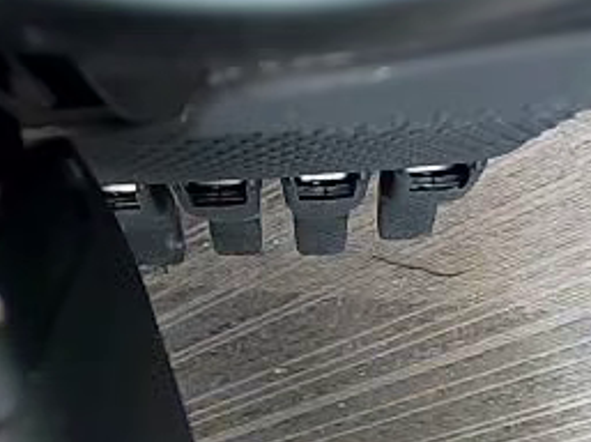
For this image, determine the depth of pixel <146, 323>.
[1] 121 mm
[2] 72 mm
[2]

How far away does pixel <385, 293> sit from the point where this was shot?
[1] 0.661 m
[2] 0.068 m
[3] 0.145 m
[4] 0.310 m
[1]

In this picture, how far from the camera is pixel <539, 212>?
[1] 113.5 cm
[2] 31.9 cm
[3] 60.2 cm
[3]

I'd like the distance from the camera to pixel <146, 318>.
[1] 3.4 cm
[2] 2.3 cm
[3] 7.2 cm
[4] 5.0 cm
[3]

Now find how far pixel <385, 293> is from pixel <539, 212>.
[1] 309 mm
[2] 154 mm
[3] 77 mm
[2]

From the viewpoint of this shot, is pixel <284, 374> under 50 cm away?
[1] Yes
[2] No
[2]

